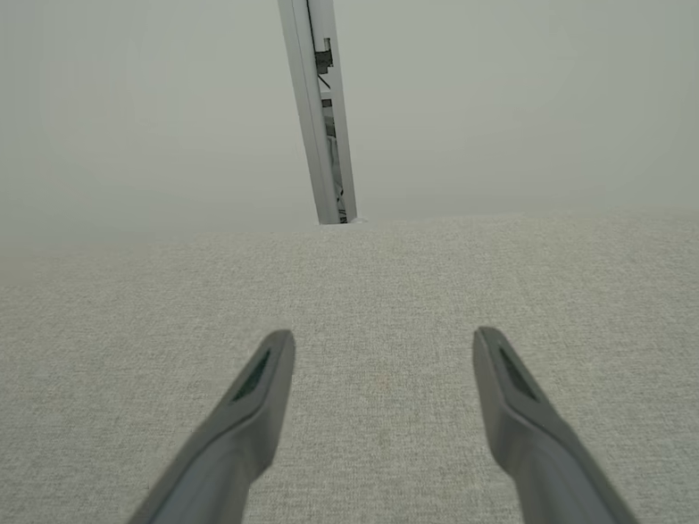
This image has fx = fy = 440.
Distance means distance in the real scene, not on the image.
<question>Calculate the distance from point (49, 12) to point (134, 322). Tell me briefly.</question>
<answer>About 545 mm.</answer>
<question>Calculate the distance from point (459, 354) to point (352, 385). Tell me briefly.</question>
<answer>About 63 mm.</answer>
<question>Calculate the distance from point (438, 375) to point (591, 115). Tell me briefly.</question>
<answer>About 576 mm.</answer>
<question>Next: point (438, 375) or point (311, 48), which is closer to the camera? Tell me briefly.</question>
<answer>Point (438, 375), I think.</answer>
